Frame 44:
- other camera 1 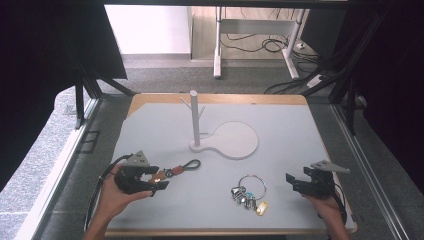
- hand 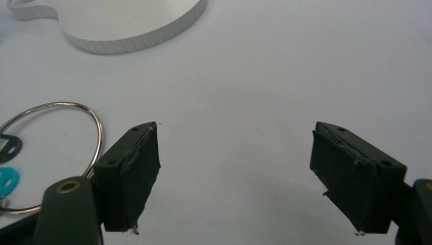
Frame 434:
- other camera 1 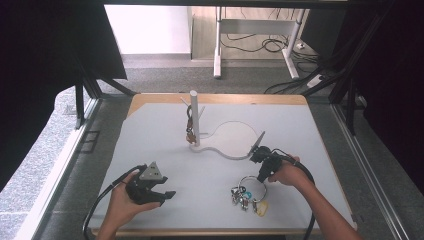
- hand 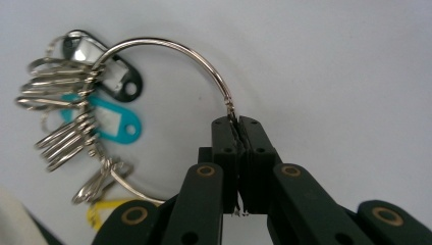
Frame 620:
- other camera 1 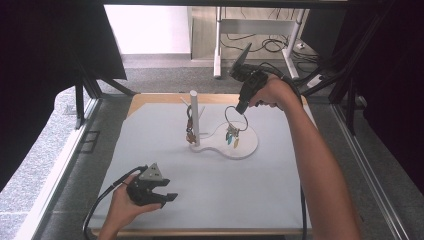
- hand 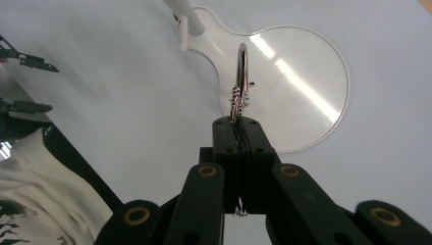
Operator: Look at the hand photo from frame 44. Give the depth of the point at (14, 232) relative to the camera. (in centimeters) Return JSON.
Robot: {"value_cm": 5.5}
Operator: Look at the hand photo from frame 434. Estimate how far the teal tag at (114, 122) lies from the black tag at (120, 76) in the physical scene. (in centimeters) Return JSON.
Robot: {"value_cm": 2.7}
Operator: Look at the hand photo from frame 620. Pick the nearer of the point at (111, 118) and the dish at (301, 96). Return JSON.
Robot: {"value": "dish at (301, 96)"}
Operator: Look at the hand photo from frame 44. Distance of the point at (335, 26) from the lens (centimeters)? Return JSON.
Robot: {"value_cm": 20.9}
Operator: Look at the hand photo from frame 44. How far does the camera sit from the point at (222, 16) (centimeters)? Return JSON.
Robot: {"value_cm": 23.6}
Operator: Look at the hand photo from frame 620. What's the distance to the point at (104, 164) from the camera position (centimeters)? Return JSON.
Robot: {"value_cm": 36.9}
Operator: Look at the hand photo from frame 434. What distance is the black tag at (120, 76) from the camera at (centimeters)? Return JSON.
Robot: {"value_cm": 11.9}
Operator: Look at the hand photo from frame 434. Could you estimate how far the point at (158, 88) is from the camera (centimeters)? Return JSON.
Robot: {"value_cm": 12.1}
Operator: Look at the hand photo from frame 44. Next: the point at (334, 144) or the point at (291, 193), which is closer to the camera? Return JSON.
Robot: {"value": "point at (334, 144)"}
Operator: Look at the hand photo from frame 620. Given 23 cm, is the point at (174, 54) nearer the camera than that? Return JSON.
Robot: {"value": false}
